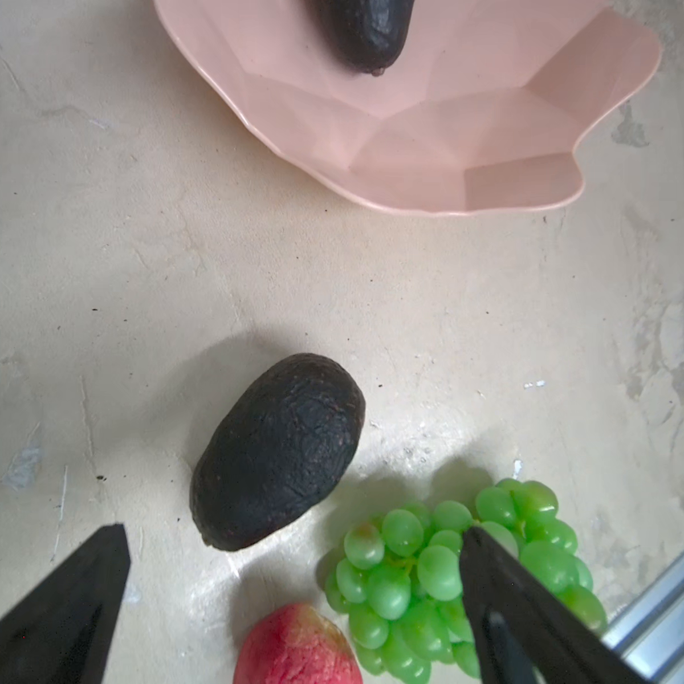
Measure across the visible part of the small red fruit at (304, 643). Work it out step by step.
Physical size ≈ 4.5 cm
Opposite edges: (243, 643), (347, 643)
Size in pixels = 347 − 243 = 104 px
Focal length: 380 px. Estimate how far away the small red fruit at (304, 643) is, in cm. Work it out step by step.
Distance from the camera = focal length × physical size / size in pixels = 380 × 4.5 / 104 = 16.4 cm
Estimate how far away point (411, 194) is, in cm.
17.9
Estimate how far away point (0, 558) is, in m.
0.172
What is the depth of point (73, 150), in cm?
19.4
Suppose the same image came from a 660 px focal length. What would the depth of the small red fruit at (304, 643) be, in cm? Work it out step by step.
Distance from the camera = focal length × physical size / size in pixels = 660 × 4.5 / 104 = 28.6 cm
